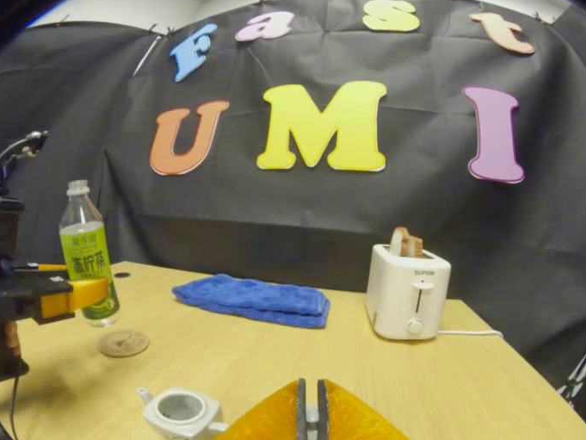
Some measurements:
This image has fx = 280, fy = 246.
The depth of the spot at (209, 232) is 80.7 centimetres.
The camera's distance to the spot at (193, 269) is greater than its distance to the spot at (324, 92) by 12.5 centimetres.
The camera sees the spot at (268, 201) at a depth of 75.6 centimetres.
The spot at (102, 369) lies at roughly 26.6 centimetres from the camera.
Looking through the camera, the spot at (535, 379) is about 22.2 centimetres away.
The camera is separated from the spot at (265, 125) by 76.7 centimetres.
